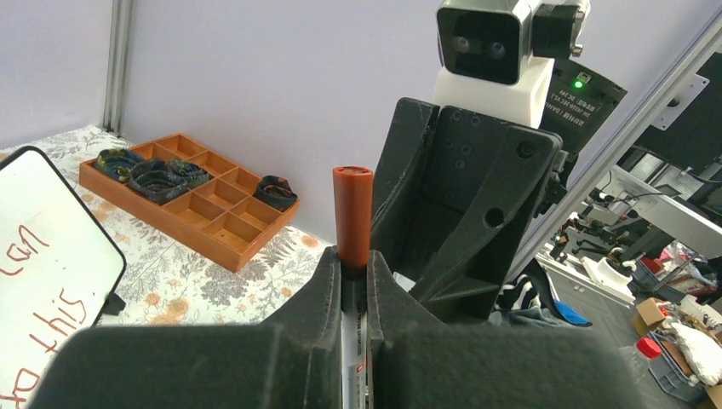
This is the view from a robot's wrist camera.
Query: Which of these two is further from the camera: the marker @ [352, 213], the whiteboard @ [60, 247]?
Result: the whiteboard
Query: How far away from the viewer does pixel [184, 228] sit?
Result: around 0.658 m
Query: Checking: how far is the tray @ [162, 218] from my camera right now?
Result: around 0.662 m
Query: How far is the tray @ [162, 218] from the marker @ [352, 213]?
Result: around 0.656 m
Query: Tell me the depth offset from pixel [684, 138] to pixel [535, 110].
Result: around -0.645 m
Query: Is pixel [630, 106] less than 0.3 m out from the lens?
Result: no
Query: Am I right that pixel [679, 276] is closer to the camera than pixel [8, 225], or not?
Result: no
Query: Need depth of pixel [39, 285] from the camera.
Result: around 0.403 m
